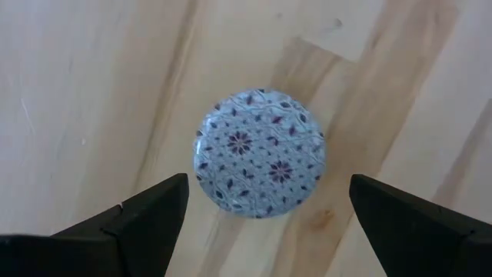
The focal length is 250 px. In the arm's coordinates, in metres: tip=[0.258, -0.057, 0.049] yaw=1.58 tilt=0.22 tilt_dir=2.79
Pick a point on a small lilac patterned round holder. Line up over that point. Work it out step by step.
Small lilac patterned round holder: pixel (260, 150)
Going straight down, the gripper lands at: (269, 181)
Offset right in the picture ≈ -0.004 m
Offset up in the picture ≈ 0.015 m
Picture right, in the arm's axes = (cos(yaw), sin(yaw)) = (cos(1.58), sin(1.58)) = (-0.009, 1.000)
Picture up, in the arm's axes = (-sin(yaw), cos(yaw)) = (-1.000, -0.009)
Move = offset right × picture right + offset up × picture up = -0.004 × (-0.009, 1.000) + 0.015 × (-1.000, -0.009) = (-0.015, -0.004) m
Target = tip + move = (0.258, -0.057) + (-0.015, -0.004) = (0.243, -0.061) m
Length of the move = √((-0.015)² + (-0.004)²) = 0.016 m
Already lined up (within 0.02 m)? 0.016 < 0.02, so yes
